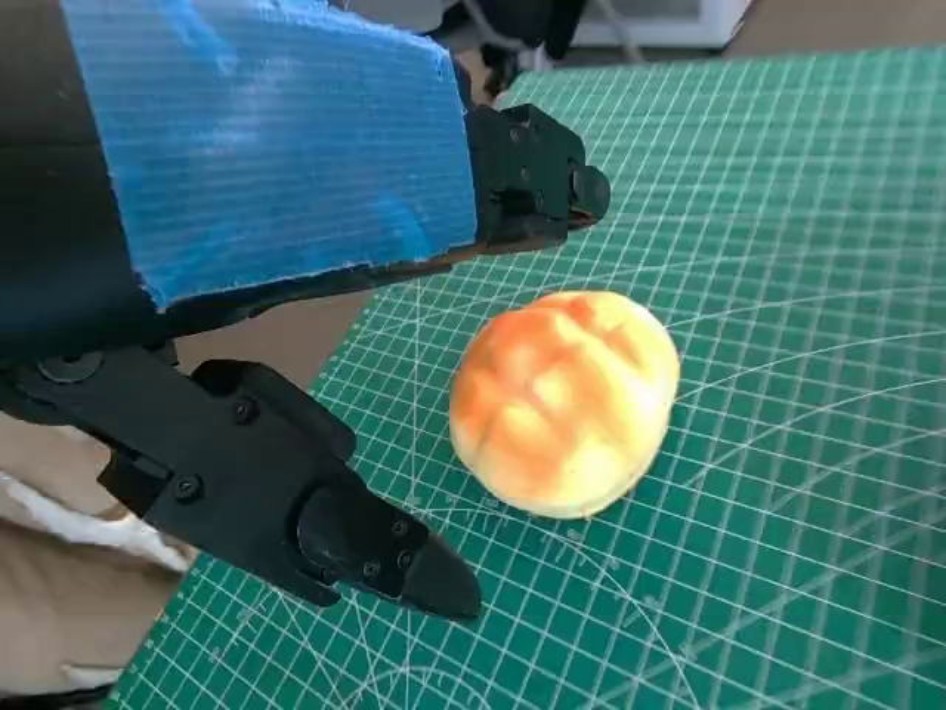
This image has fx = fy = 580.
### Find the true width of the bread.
6.8 centimeters

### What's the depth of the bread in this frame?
16.7 centimeters

